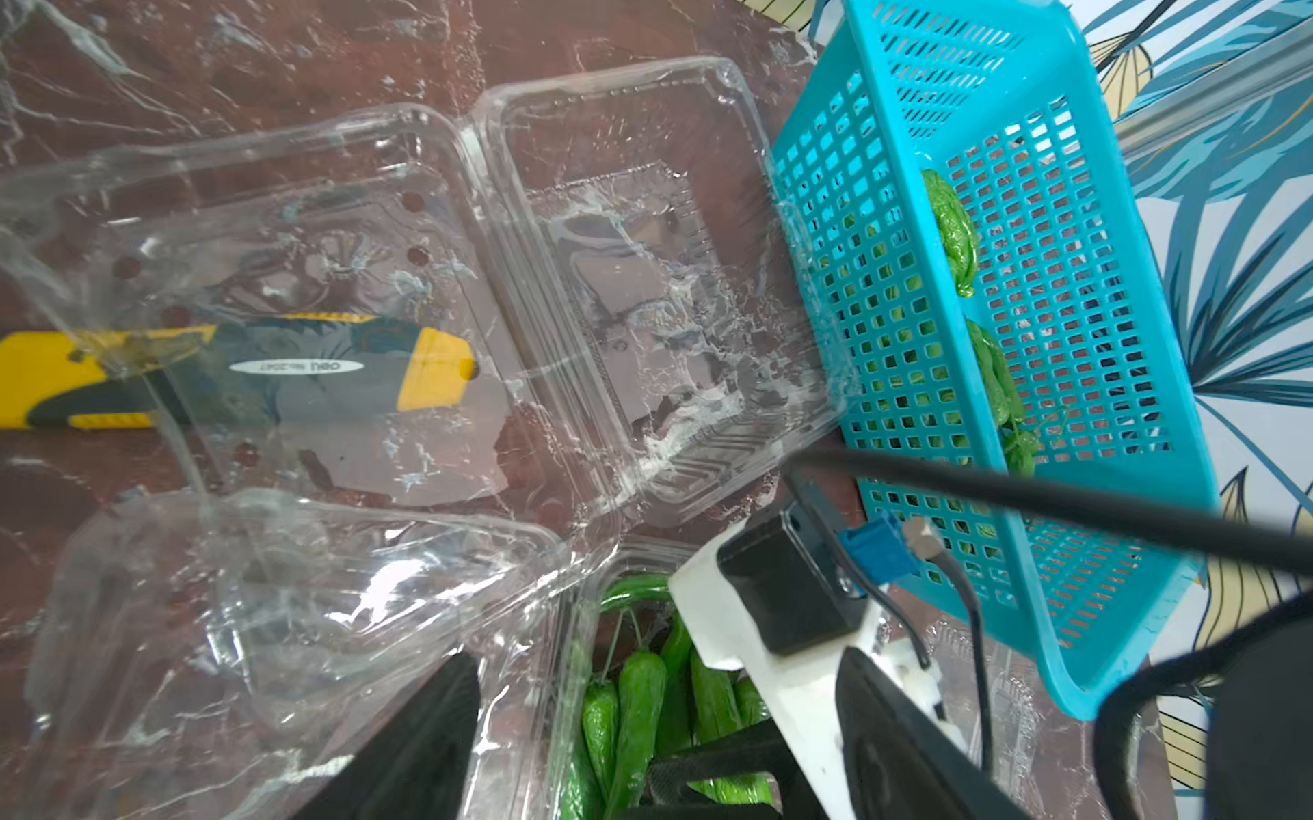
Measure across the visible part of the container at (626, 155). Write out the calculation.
Physical span: about 23.5 cm
Edges: (594, 73), (744, 483)
Apparent span = sqrt((744 - 594)^2 + (483 - 73)^2) = 437 px
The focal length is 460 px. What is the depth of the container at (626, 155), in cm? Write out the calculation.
Depth = focal length * physical span / apparent span = 460 * 23.5 / 437 = 24.7 cm
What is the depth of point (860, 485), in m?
0.30
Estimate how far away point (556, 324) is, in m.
0.23
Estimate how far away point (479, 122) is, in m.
0.23
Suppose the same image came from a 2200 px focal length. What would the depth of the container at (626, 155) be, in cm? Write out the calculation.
Depth = focal length * physical span / apparent span = 2200 * 23.5 / 437 = 118.3 cm
